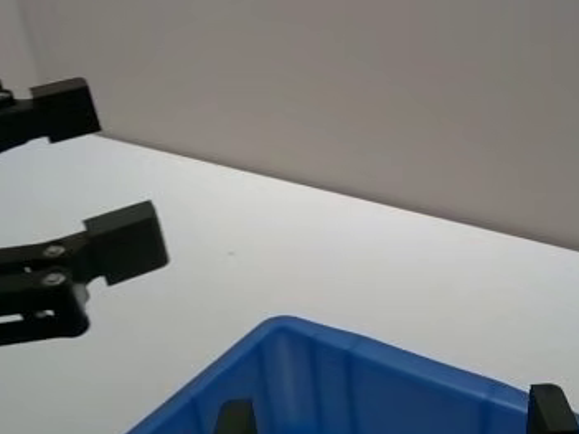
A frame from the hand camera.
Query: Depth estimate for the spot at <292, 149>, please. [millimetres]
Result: Looks like 650 millimetres.
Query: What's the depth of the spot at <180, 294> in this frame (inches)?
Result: Depth: 20.1 inches.
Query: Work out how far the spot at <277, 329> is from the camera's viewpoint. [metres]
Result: That's 0.336 metres.
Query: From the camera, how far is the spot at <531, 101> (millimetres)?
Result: Its depth is about 474 millimetres.
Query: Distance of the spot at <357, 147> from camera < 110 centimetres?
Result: Yes
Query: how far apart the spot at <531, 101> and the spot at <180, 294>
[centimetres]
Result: approx 30.5 centimetres
